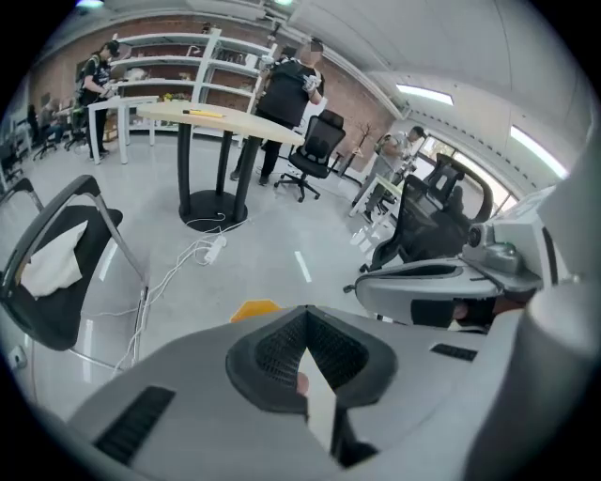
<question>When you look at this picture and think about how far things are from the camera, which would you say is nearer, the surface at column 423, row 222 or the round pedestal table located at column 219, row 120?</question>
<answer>the round pedestal table located at column 219, row 120</answer>
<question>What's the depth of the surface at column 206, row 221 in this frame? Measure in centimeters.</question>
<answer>93.3 cm</answer>
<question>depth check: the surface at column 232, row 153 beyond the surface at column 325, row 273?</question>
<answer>yes</answer>
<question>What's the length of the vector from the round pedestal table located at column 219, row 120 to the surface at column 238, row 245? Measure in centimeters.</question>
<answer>76.3 cm</answer>
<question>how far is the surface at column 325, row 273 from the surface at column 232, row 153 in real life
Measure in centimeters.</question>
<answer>242.0 cm</answer>
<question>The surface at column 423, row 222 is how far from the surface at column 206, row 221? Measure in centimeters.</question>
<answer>133.0 cm</answer>
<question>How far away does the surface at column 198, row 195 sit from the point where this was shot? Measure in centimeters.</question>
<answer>106.4 cm</answer>
